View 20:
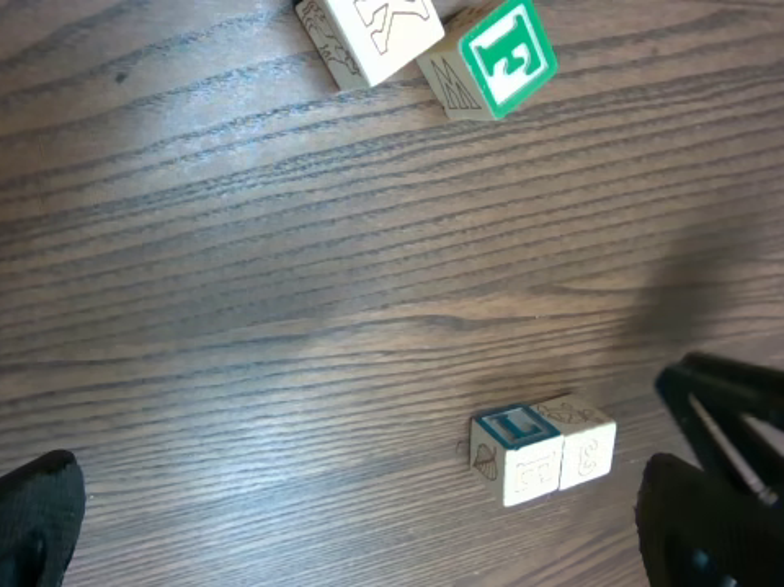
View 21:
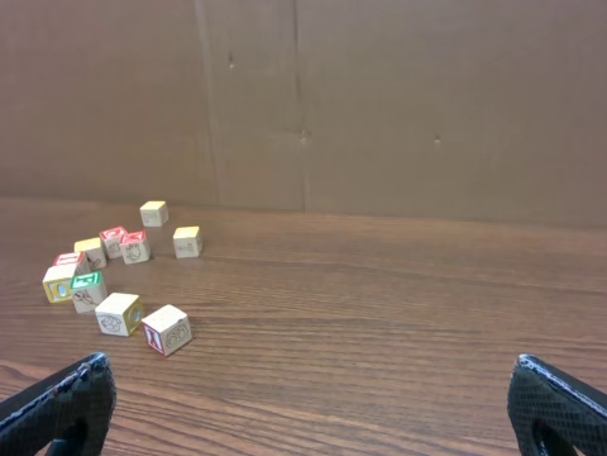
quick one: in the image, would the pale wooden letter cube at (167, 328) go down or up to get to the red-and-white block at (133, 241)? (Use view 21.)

Up

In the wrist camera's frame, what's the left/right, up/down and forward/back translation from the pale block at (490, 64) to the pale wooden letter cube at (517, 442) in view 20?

Right 2.8 cm, down 13.8 cm and forward 6.3 cm

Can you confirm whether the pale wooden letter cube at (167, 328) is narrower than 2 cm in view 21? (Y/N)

N

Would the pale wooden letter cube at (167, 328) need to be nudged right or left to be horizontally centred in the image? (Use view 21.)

Right

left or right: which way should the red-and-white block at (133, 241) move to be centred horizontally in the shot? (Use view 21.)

Right

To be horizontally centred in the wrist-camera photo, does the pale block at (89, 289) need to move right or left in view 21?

Right

